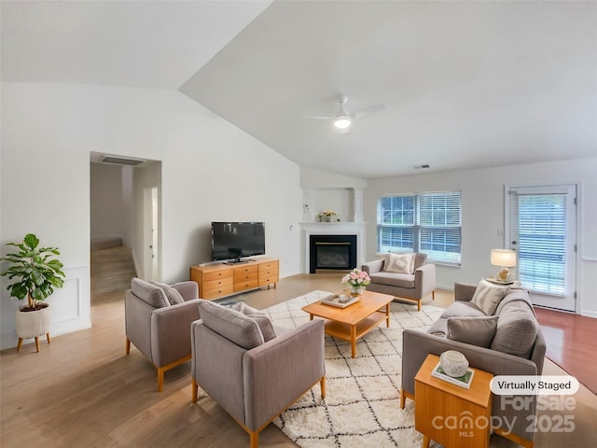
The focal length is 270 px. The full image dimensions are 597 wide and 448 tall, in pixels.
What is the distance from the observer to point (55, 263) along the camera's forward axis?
3.08 meters

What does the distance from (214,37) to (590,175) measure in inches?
224

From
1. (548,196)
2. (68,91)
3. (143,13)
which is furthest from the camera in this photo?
(548,196)

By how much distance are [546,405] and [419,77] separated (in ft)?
10.8

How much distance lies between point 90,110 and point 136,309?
2807mm

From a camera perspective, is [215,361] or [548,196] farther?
[548,196]

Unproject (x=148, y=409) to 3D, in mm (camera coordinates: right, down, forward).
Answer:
(-1166, 1442, 2084)

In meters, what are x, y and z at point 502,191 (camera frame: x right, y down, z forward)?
(3.72, -0.59, 4.89)

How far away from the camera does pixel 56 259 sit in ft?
10.3

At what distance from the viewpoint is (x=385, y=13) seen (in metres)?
2.37

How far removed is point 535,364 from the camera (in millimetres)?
1679

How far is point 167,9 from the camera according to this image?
231 centimetres

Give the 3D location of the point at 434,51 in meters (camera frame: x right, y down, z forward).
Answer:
(1.35, -1.71, 2.66)

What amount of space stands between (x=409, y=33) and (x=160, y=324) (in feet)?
11.4

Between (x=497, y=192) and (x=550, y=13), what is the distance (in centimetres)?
348

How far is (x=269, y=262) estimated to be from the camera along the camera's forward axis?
533 cm

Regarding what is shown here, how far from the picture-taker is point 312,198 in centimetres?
706

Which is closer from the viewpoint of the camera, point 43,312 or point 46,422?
point 46,422

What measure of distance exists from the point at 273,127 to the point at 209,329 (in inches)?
153

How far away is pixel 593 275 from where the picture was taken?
4.09m

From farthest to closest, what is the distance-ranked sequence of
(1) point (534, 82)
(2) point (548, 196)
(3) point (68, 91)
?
1. (2) point (548, 196)
2. (3) point (68, 91)
3. (1) point (534, 82)

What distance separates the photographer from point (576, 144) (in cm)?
380

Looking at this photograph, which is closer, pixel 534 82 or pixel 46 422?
pixel 46 422
